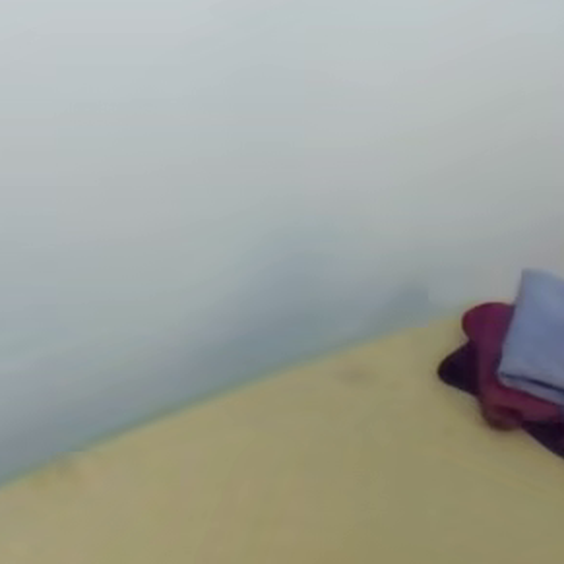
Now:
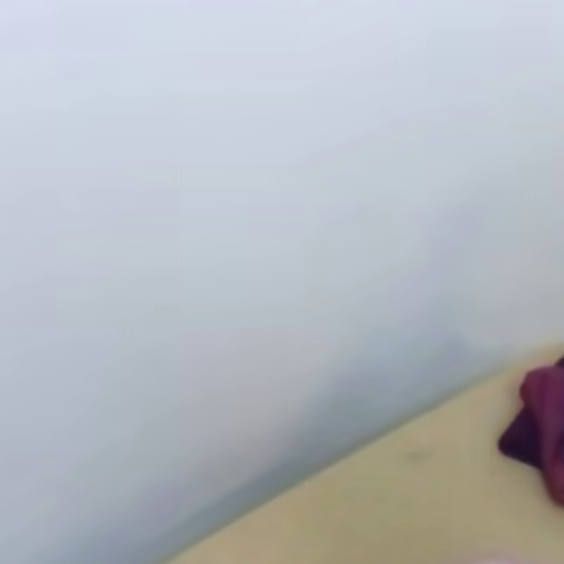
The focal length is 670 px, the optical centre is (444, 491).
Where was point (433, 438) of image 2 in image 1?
[374, 363]
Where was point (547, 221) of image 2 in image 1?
[507, 179]
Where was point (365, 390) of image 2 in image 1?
[314, 320]
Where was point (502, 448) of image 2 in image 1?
[441, 376]
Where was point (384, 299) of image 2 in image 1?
[334, 229]
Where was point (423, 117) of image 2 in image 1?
[373, 58]
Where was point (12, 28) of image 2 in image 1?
out of view
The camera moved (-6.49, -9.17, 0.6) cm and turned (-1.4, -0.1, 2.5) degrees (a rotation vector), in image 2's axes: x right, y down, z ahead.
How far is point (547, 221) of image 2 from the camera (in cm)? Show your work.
Same point in image 1: (507, 179)
Lens distortion: too large to triangulate
Depth by eye ~ 79.1 cm
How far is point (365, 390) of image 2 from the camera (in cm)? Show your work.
Same point in image 1: (314, 320)
Lens distortion: too large to triangulate
Depth by eye ~ 69.2 cm
